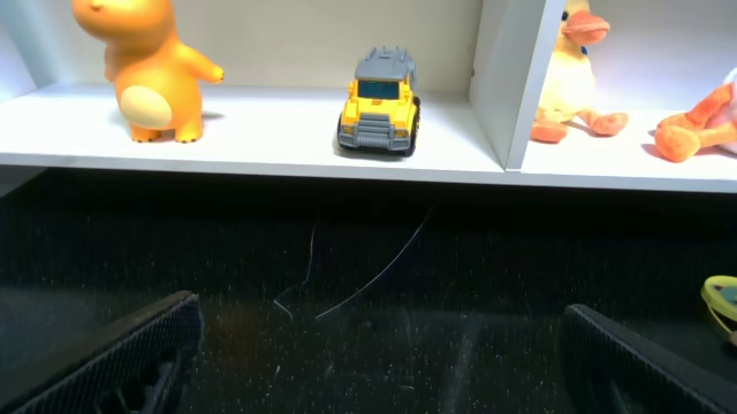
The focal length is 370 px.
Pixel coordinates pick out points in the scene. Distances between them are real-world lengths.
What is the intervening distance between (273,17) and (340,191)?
8.15 inches

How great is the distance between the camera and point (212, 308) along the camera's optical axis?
29.5cm

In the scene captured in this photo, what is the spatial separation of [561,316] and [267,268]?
0.801 ft

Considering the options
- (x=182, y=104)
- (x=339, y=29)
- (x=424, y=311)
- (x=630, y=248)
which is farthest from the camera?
(x=339, y=29)

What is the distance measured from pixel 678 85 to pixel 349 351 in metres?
0.433

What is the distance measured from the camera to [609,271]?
328 millimetres

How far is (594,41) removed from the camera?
0.315 m

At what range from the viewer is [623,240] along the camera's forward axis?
363mm

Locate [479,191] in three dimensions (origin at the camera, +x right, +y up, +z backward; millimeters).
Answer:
(141, 20, -440)

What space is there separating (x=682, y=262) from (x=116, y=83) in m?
0.517

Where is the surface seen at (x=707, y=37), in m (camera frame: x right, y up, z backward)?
(0.341, 0.168, -0.365)

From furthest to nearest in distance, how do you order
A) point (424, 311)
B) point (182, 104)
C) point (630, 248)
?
point (630, 248)
point (182, 104)
point (424, 311)

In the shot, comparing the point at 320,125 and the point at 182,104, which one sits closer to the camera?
the point at 182,104

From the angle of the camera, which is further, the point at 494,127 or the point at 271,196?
the point at 271,196

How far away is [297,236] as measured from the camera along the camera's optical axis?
372 mm

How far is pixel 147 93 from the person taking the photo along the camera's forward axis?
29.7 cm

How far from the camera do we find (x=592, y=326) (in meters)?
0.083

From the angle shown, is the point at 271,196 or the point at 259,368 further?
the point at 271,196

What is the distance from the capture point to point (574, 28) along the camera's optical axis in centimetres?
31.3

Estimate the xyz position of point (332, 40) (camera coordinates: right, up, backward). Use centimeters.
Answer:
(-3.2, 18.9, -42.0)

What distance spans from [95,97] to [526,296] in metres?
0.501

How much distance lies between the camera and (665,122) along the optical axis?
0.318 meters
